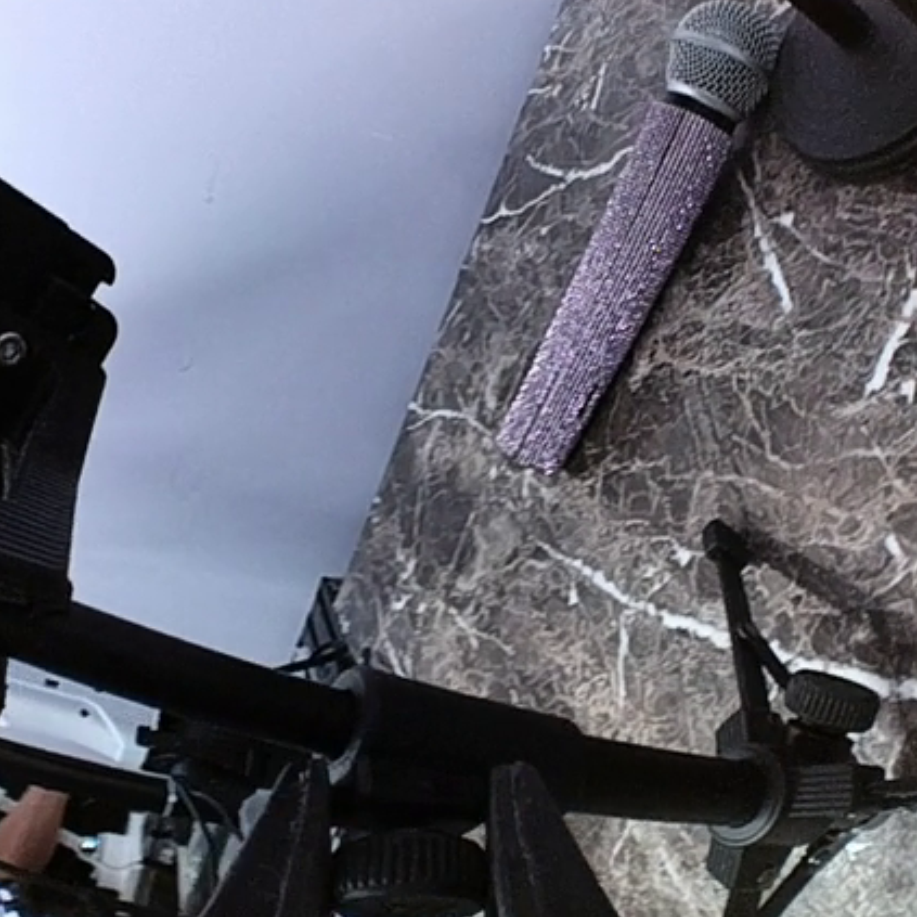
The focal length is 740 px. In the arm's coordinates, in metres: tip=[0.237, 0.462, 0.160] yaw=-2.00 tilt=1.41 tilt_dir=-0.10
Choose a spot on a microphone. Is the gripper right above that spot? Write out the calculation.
Microphone: at (722, 48)
Where the gripper would land: (409, 797)
Offset right in the picture ~ 0.075 m
Offset up in the picture ~ 0.266 m
Picture right, in the arm's axes = (cos(yaw), sin(yaw)) = (cos(-2.00), sin(-2.00)) = (-0.416, -0.909)
Picture up, in the arm's axes = (-sin(yaw), cos(yaw)) = (0.909, -0.416)
Move = offset right * picture right + offset up * picture up = 0.075 * (-0.416, -0.909) + 0.266 * (0.909, -0.416) = (0.211, -0.179) m
New position = tip + move = (0.237, 0.462) + (0.211, -0.179) = (0.448, 0.283) m
Length of the move = sqrt(0.211**2 + (-0.179)**2) = 0.277 m
Lined up (within 0.02 m)? 0.277 >= 0.02, so no
